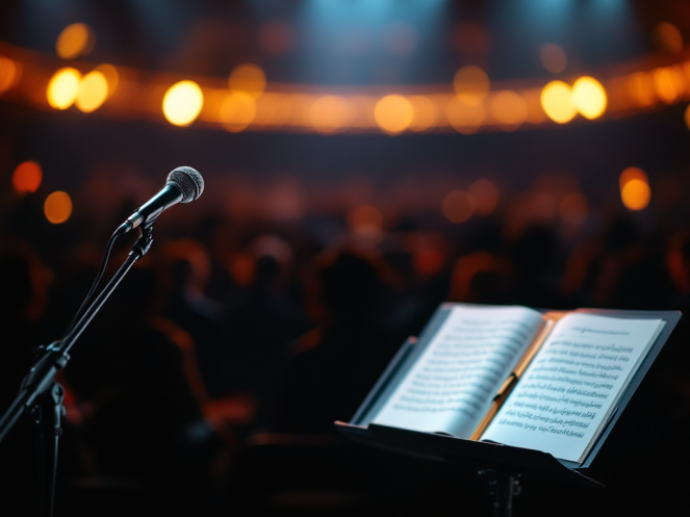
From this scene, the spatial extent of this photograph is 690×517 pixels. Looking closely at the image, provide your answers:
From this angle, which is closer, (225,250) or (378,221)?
(225,250)

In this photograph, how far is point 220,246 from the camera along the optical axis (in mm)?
6479

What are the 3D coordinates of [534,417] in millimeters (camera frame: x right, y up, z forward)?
(446, -375, 1571)

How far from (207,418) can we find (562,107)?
51.9ft

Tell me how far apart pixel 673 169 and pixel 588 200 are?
12.3 ft

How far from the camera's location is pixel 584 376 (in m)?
1.59

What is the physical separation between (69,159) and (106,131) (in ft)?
5.75

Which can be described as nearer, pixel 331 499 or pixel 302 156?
pixel 331 499

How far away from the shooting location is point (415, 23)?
13.5 meters

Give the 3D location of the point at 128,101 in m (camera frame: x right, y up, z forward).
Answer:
(-4.99, 3.62, 15.24)

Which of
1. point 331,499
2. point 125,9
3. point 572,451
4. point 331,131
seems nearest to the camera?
point 572,451

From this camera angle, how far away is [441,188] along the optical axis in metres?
20.9

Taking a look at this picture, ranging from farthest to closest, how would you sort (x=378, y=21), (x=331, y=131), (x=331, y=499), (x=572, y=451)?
(x=331, y=131)
(x=378, y=21)
(x=331, y=499)
(x=572, y=451)

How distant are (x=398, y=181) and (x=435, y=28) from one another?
7.39 meters

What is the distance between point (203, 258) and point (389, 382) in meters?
3.59

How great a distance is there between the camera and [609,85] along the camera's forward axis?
14886mm

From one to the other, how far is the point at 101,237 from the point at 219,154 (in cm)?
1265

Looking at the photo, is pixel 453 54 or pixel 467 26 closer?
pixel 467 26

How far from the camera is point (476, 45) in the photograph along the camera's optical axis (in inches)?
606

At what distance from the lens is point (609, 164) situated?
16.6 meters

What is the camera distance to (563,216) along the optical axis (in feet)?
47.6

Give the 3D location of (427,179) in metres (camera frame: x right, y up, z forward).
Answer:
(2.61, 2.51, 21.08)

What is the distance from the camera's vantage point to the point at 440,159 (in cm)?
2086
